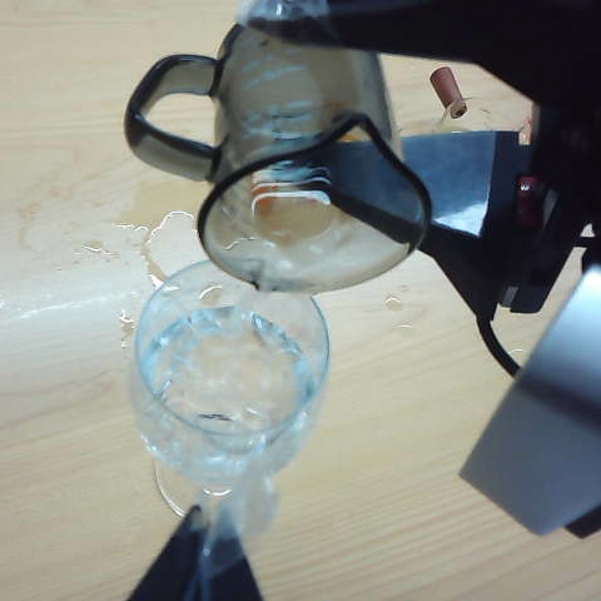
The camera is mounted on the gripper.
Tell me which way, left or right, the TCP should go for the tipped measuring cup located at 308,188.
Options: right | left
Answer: right
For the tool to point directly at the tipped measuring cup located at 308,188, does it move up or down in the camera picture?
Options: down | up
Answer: up
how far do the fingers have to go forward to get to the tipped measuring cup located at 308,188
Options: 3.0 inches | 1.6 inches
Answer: 3.0 inches
